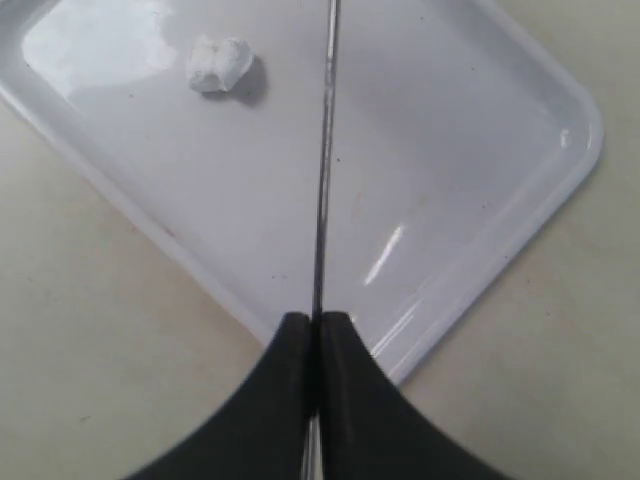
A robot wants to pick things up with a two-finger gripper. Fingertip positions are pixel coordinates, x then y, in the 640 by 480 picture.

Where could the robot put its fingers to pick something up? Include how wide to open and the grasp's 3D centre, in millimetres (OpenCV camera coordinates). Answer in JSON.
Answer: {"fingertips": [[218, 28], [218, 105]], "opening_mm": 37, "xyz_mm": [-48, -72, 234]}

